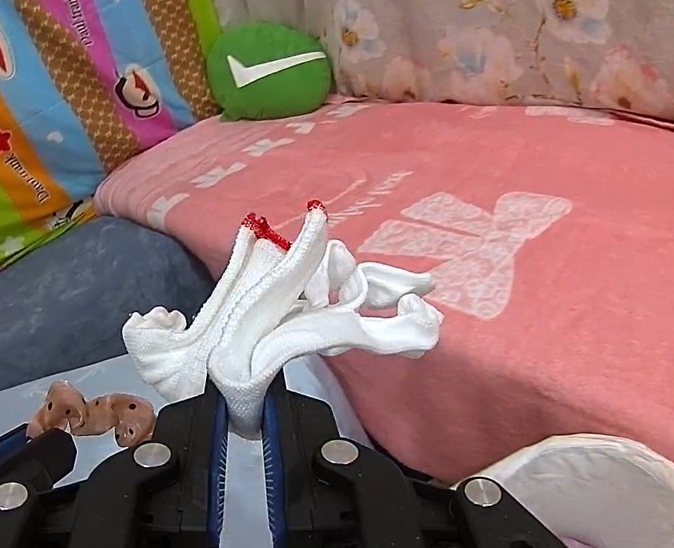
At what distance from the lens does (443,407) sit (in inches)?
18.85

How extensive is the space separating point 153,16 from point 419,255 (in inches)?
38.56

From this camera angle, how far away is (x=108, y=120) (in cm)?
99.9

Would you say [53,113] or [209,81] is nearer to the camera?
[53,113]

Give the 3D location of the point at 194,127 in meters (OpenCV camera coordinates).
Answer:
(-0.386, -0.408, 1.187)

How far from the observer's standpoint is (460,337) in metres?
0.443

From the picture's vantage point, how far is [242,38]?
3.854 ft

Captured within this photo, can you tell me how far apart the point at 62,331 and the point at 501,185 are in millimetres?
767

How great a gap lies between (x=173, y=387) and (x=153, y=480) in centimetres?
6.7

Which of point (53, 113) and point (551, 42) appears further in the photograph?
point (53, 113)

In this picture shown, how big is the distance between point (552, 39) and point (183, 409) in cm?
96.6

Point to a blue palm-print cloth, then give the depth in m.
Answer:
(6, 410), 0.489 m

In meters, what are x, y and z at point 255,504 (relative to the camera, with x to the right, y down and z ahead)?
(-0.063, 0.203, 0.363)

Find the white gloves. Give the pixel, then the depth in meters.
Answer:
(273, 321), 0.134 meters

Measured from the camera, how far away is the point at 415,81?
3.597 ft

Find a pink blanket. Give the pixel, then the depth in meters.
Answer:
(577, 276), 0.467 meters

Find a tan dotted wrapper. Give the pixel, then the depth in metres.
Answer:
(95, 414), 0.146 metres

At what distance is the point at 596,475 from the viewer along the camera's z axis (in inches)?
13.37

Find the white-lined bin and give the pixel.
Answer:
[636,506]

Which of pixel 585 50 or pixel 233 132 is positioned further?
pixel 233 132

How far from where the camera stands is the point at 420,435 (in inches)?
20.70

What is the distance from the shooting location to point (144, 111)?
1.071m

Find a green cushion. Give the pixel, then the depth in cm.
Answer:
[269,73], 117.4 cm
